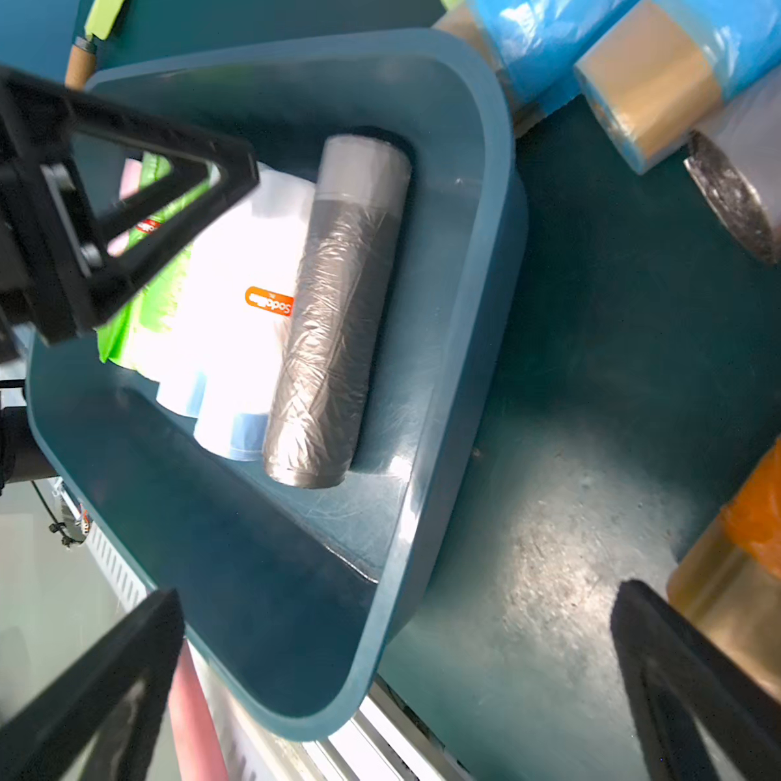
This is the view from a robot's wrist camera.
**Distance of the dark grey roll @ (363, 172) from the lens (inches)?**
8 inches from the camera.

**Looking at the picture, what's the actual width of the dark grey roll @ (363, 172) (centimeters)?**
About 4 centimeters across.

